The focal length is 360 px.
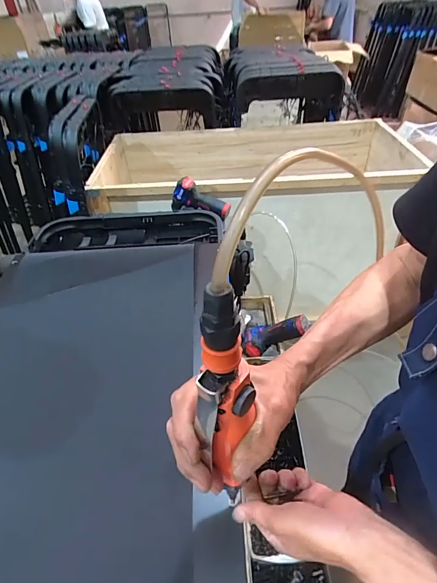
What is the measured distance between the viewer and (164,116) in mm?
1841

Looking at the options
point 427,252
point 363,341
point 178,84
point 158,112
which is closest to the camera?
point 427,252

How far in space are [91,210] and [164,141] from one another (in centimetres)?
66.6

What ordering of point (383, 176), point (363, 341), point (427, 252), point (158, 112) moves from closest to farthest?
point (427, 252) → point (363, 341) → point (383, 176) → point (158, 112)

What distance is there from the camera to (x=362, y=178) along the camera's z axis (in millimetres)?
1262

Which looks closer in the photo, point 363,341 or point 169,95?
point 363,341

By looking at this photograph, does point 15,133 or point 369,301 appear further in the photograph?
point 15,133

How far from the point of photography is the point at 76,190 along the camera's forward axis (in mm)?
1171

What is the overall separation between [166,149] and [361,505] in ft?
5.756

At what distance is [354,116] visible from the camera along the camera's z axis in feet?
6.120

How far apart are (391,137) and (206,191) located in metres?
0.978

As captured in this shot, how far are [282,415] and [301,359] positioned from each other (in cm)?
8.3

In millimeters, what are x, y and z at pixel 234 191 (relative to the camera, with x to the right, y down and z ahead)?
(60, -362, 1284)

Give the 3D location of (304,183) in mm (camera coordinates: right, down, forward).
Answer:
(309, -387, 1275)

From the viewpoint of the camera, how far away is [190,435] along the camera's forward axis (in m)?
0.260

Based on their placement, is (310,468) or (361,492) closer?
(361,492)

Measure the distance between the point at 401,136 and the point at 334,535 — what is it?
1711mm

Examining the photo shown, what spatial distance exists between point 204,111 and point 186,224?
3.721 ft

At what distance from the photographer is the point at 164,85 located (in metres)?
1.612

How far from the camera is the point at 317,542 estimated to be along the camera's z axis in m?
0.328

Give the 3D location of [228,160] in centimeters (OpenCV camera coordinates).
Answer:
(5.2, -67.6, 184.2)

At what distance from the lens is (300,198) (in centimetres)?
131.5

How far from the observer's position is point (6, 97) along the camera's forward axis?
155.3 centimetres
